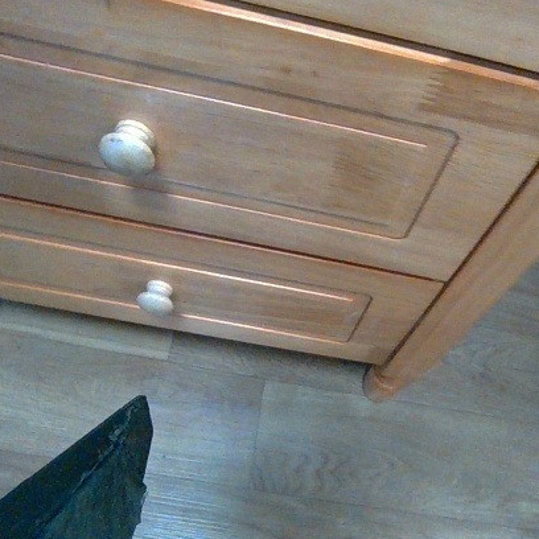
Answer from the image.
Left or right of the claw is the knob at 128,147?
left
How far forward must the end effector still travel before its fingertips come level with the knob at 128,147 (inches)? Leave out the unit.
6.3
